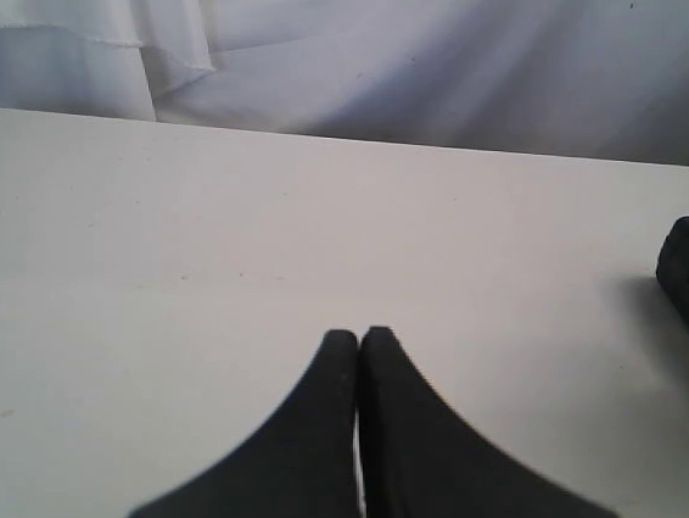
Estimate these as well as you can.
Could you check which is nearer to the camera, the spot at pixel <84, 440> or the spot at pixel <302, 93>? Answer: spot at pixel <84, 440>
Could you check which is nearer to the camera, the spot at pixel <337, 127> or the spot at pixel <307, 243>? Answer: spot at pixel <307, 243>
Could you check which is nearer to the camera, the spot at pixel <610, 6> or the spot at pixel <156, 355>? Answer: spot at pixel <156, 355>
what depth is the spot at pixel <477, 38> at
I need it in centimeters. Answer: 77.8
how far apart the spot at pixel <610, 6> and the spot at pixel <307, 243>
I need it in centimeters. Answer: 54.0
